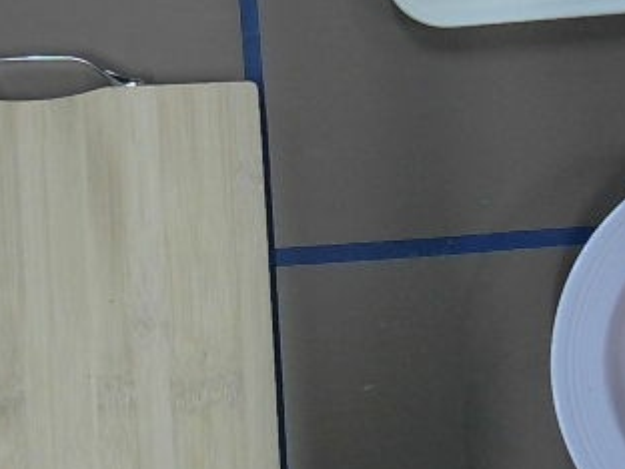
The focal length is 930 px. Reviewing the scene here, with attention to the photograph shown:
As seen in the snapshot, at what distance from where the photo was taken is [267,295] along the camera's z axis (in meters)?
0.493

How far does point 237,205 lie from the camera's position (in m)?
0.490

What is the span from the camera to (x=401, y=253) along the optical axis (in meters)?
0.509

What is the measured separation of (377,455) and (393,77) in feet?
0.680

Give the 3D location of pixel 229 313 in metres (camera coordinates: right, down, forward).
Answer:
(-0.044, 0.042, 0.492)

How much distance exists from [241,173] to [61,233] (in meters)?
0.099

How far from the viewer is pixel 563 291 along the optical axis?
48.5 centimetres

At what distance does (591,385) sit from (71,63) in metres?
0.325

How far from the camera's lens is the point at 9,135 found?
1.587ft

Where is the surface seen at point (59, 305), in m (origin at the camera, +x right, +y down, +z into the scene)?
(-0.133, 0.037, 0.487)

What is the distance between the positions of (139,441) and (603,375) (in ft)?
0.814

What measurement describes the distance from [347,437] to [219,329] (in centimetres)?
9.4

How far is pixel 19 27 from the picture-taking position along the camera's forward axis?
0.493 m

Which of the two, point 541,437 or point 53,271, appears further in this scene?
point 541,437

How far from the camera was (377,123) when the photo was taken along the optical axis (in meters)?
0.506

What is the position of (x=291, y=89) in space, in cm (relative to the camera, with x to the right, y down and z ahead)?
(-1.1, -7.9, 50.2)

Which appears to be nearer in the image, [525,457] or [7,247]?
[7,247]

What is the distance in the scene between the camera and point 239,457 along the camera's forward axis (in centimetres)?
49.5

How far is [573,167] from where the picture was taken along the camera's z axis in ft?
1.688

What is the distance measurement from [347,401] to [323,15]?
8.31 inches

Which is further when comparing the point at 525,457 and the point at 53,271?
the point at 525,457
